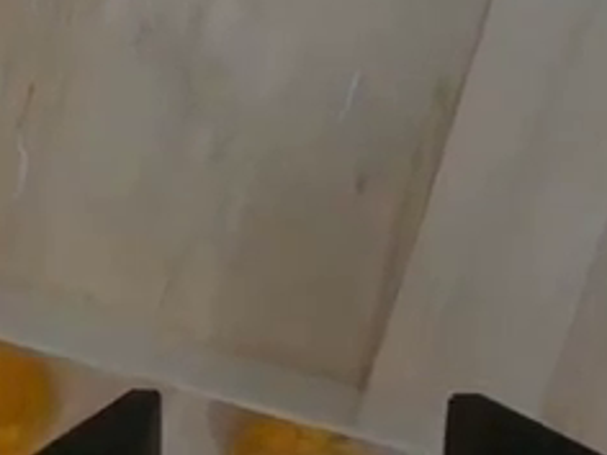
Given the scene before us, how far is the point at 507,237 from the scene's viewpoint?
0.223 m

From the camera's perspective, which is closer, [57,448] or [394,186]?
[57,448]

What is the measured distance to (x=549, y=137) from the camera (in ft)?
0.727

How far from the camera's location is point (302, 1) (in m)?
0.215

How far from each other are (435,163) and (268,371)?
0.230 ft

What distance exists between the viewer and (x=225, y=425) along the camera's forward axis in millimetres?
222

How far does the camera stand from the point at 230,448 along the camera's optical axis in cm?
22.3

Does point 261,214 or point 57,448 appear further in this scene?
point 261,214

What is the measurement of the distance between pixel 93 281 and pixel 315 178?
0.210ft

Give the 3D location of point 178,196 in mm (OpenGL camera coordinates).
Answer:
(-33, 8, -216)

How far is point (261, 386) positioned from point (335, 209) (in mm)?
51

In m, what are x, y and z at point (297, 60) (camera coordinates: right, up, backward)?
(-0.002, 0.042, -0.216)

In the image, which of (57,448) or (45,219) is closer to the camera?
(57,448)

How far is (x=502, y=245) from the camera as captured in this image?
22.3 cm

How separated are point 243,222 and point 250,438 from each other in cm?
5.8

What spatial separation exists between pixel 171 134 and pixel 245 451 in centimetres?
8.6

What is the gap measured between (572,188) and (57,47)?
0.137 meters

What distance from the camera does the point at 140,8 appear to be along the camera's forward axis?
21.2 cm

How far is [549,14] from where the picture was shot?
219 mm

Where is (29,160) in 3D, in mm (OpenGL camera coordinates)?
(-71, 17, -213)

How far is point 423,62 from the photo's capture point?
0.714ft
